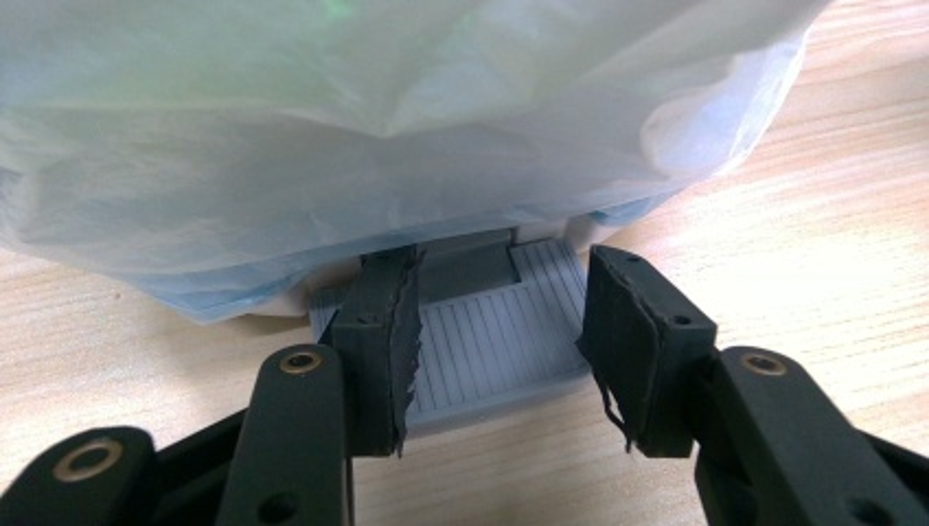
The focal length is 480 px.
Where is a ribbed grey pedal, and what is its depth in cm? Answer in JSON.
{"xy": [500, 360], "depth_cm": 10.1}
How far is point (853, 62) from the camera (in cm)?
20.2
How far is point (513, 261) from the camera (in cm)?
11.5
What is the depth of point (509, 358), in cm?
10.2
